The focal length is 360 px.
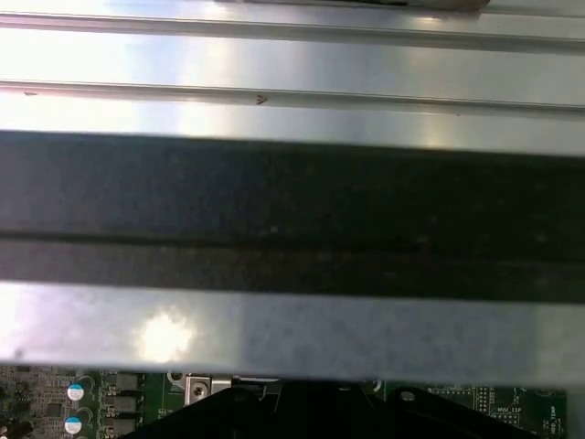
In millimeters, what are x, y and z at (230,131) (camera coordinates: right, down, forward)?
(-35, -54, 212)

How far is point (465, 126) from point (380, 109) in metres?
0.051

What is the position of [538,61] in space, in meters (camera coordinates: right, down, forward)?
(0.148, -0.096, 0.213)

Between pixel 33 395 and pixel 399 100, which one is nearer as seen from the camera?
pixel 33 395

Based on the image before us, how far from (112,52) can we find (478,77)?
8.46 inches

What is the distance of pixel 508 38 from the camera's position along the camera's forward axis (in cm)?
21.2

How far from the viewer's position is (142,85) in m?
0.210

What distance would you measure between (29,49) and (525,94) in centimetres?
29.1

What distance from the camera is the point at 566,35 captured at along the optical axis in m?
0.213

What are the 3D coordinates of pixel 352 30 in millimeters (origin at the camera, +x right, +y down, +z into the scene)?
(36, -113, 212)

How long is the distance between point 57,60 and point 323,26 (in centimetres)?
15.6

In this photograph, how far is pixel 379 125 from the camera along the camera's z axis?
8.39 inches

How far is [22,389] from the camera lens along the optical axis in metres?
0.173

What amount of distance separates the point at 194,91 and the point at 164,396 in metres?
0.165

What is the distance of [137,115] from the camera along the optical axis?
0.211 m

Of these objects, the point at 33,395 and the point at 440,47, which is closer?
the point at 33,395

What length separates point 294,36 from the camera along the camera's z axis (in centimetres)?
21.1

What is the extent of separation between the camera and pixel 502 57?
213 mm

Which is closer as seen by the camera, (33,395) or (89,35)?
(33,395)

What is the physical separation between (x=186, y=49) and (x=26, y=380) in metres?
0.193

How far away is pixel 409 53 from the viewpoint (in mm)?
213
